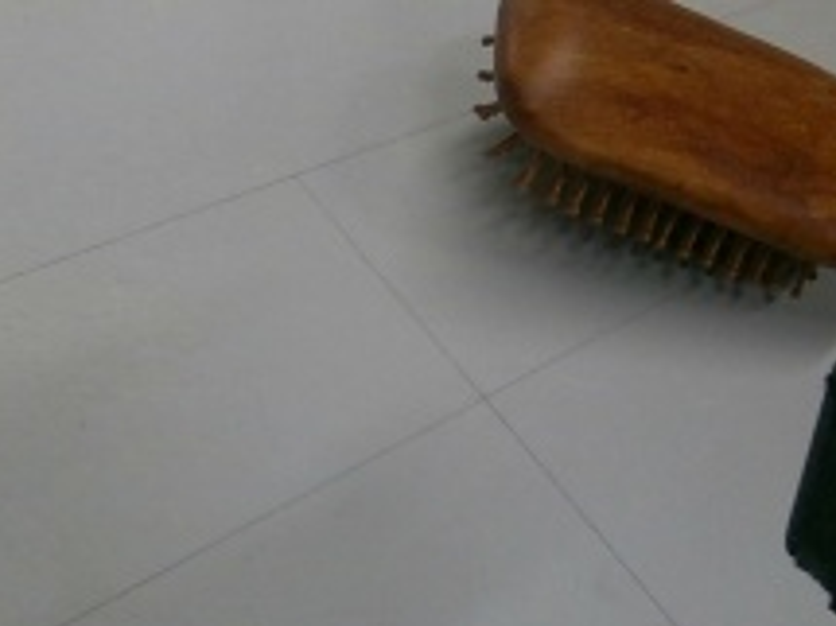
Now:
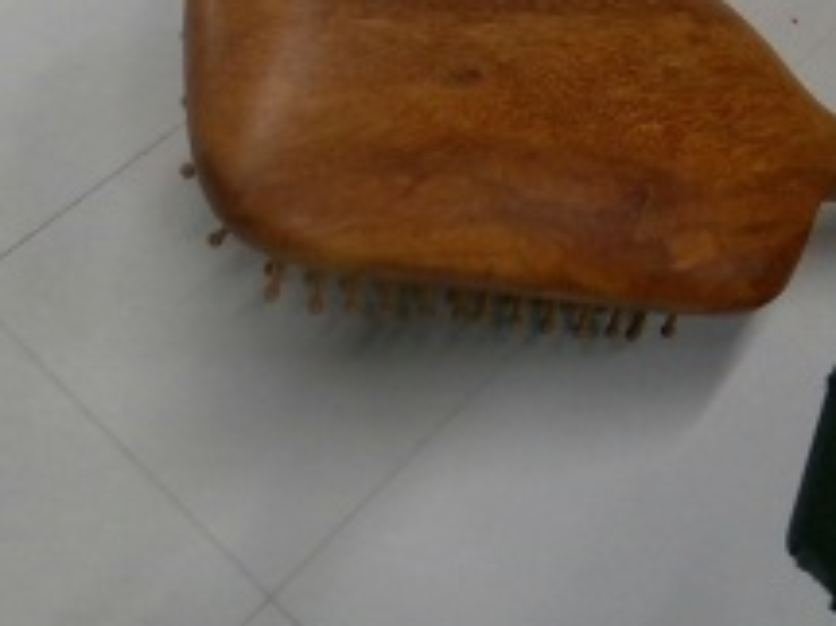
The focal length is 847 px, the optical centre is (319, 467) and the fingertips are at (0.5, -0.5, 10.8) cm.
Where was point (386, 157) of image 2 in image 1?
[624, 96]
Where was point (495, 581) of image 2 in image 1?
[650, 428]
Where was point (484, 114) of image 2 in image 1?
[688, 90]
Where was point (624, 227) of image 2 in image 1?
[776, 179]
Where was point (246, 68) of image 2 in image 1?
[542, 33]
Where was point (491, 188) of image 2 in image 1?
[689, 132]
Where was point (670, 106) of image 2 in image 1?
[814, 120]
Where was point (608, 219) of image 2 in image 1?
[765, 172]
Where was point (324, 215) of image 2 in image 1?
[579, 121]
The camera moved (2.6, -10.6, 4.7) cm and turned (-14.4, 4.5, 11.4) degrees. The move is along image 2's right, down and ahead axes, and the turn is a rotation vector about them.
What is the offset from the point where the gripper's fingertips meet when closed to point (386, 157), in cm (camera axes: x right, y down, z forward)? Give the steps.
In image 1: (624, 96)
Lens distortion: small
Corrected for the turn = (624, 96) rotated by (14.4, -4.5, -11.4) degrees = (483, -240)
Parallax in y = -240 - 157 = -397 px
Pixels from centre = -240 - 467 = -707 px
Depth = (focal length * move down - pixels from centre * move ahead) / parallax = (847 * (-10.6) - (-707) * 4.7) / (-397) = (-8978.2 - (-3322.9)) / (-397) = -5655.3 / (-397) = 14.2 cm
Right of the camera = (x - centre x) * depth / focal length = (386 - 319) * 14.2 / 847 = 1.1 cm
Down from the camera = (y - centre y) * depth / focal length = (157 - 467) * 14.2 / 847 = -5.2 cm
Offset = (right, down, depth) - fingertips = (1.1, -5.2, 14.2) - (0.5, -0.5, 10.8) = (0.6, -4.7, 3.4) cm
Between the fingers? no
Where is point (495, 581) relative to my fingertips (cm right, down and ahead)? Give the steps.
In image 1: (650, 428)
Lens distortion: small
Corrected for the turn = (650, 428) rotated by (14.4, -4.5, -11.4) degrees = (555, 152)
Parallax in y = 152 - 581 = -429 px
Pixels from centre = 152 - 467 = -315 px
Depth = (focal length * move down - pixels from centre * move ahead) / parallax = (847 * (-10.6) - (-315) * 4.7) / (-429) = (-8978.2 - (-1480.5)) / (-429) = -7497.7 / (-429) = 17.5 cm
Right of the camera = (x - centre x) * depth / focal length = (495 - 319) * 17.5 / 847 = 3.6 cm
Down from the camera = (y - centre y) * depth / focal length = (581 - 467) * 17.5 / 847 = 2.4 cm
Offset = (right, down, depth) - fingertips = (3.6, 2.4, 17.5) - (0.5, -0.5, 10.8) = (3.1, 2.9, 6.7) cm
Between the fingers? no
